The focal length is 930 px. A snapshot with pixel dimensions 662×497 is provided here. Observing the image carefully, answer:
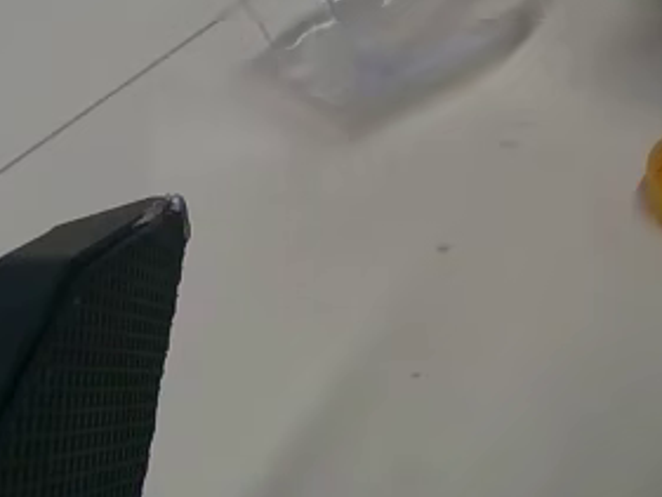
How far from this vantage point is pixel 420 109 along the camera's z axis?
27.7cm

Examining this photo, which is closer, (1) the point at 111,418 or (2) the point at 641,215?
(1) the point at 111,418

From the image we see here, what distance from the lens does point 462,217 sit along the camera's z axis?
24.1 centimetres

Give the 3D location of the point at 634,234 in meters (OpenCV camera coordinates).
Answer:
(0.076, -0.003, 0.227)

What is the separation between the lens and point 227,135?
11.13 inches

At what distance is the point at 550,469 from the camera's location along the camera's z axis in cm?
18.7

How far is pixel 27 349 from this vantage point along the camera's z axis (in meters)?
0.071

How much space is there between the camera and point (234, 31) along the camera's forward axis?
0.326 meters

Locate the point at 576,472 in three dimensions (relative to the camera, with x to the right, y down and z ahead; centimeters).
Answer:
(4.9, 4.4, 18.6)

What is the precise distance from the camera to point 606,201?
23.7 cm

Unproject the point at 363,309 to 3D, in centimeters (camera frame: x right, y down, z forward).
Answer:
(0.8, 1.4, 22.5)

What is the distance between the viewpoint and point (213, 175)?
0.271 m

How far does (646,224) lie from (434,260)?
0.054m

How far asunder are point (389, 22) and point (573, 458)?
0.468 ft

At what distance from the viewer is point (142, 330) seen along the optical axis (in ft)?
0.299

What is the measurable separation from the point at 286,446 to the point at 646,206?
0.108 metres

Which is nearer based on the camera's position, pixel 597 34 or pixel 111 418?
pixel 111 418

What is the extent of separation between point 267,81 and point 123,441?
8.88 inches

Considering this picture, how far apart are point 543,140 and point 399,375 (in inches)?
3.46

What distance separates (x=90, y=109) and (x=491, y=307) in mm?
155
